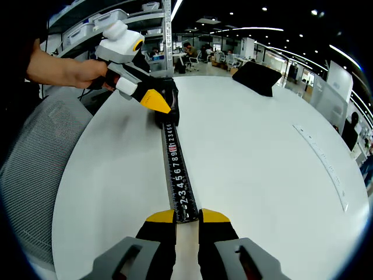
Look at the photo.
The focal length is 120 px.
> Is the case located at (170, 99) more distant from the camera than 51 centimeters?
Nope.
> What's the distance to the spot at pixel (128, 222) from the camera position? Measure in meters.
Estimated at 0.118 meters.
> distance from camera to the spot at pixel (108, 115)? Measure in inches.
Looks like 12.3 inches.
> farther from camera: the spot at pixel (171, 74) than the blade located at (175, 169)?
Yep.
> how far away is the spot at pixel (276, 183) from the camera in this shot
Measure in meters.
It's about 0.150 meters away.
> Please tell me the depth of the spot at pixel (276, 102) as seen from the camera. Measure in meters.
About 0.373 meters from the camera.
